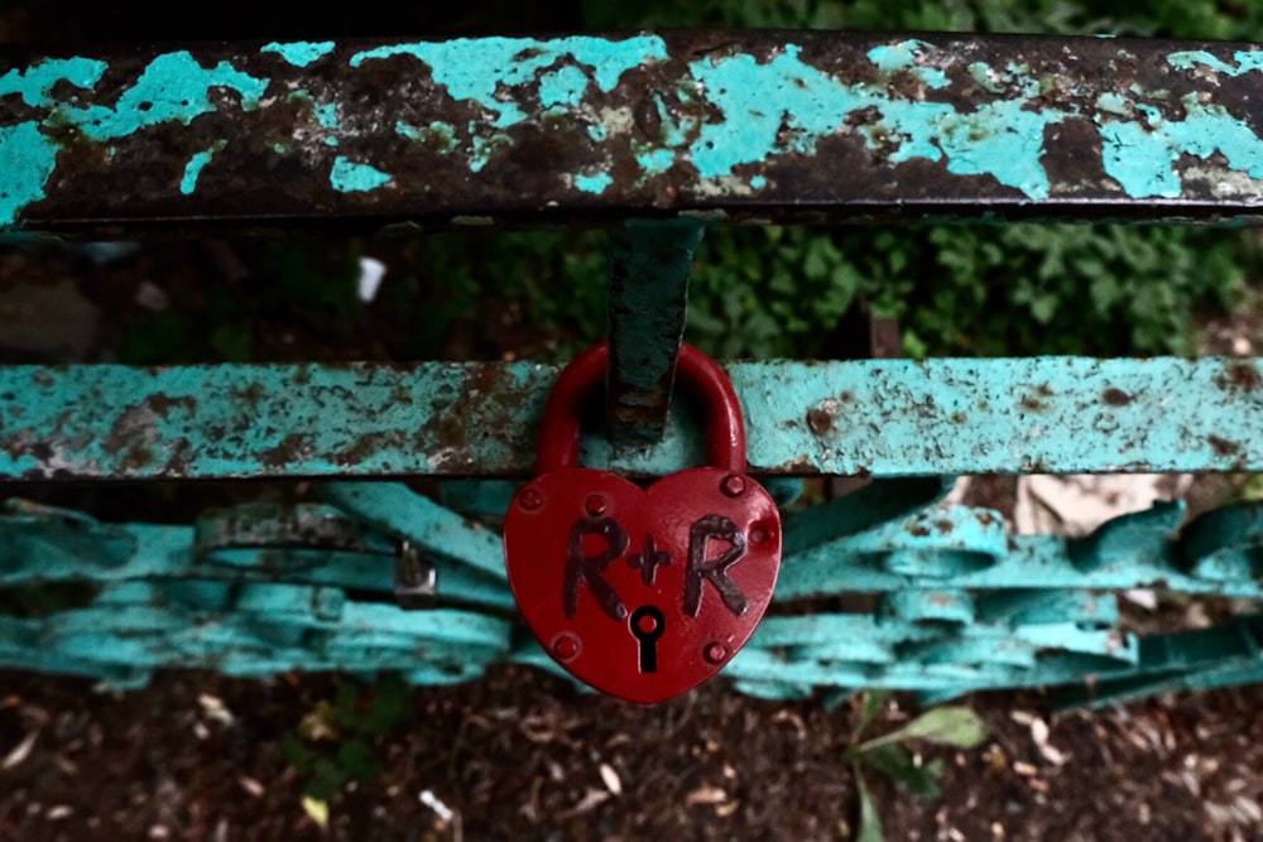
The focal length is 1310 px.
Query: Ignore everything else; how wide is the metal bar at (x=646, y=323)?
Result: It's about 1.7 cm across.
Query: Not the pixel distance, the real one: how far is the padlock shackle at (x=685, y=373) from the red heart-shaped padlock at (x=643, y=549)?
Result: The distance is about 5.1 cm.
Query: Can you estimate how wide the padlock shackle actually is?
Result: roughly 5.4 cm
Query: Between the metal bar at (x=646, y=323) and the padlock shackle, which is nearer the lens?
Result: The metal bar, it seems.
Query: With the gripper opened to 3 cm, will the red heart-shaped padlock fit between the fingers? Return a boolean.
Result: false
